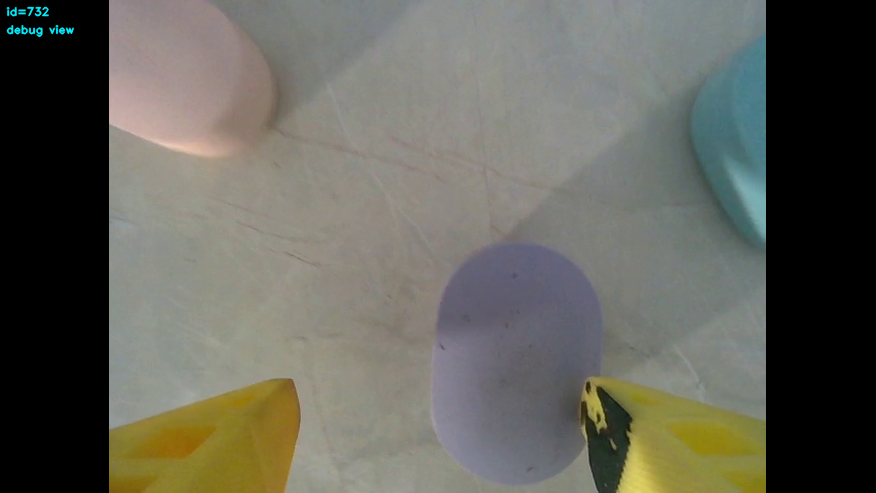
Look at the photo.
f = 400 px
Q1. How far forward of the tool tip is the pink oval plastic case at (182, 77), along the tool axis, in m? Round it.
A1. Still 0.04 meters.

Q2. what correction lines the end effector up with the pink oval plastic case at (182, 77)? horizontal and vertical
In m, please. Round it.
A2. Slide 0.07 meters to the left and 0.07 meters up.

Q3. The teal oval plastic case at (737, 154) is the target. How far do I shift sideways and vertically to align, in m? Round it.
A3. 0.07 meters to the right and 0.05 meters up, roughly.

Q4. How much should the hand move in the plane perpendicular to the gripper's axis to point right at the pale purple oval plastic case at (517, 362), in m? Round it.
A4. Go 0.02 meters to the right and 0.01 meters up.

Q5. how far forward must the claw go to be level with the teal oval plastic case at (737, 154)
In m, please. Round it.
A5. 0.03 meters ahead.

